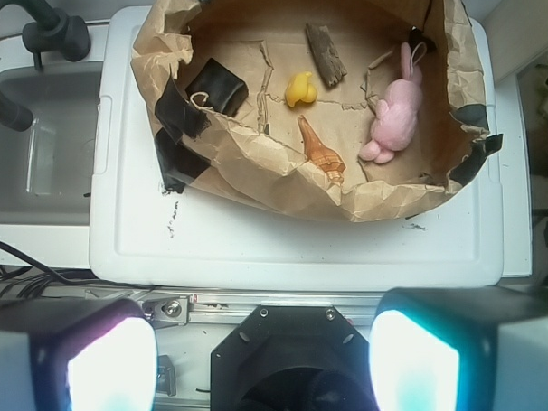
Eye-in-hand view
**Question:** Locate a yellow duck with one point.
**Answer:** [300, 89]

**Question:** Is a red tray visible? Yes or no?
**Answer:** No.

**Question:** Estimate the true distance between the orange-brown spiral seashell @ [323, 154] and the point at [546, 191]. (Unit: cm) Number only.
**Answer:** 25.4

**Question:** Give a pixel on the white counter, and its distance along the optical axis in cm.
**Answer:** [296, 251], 28.8 centimeters

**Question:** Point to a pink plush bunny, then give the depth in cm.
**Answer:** [392, 116], 26.7 centimeters

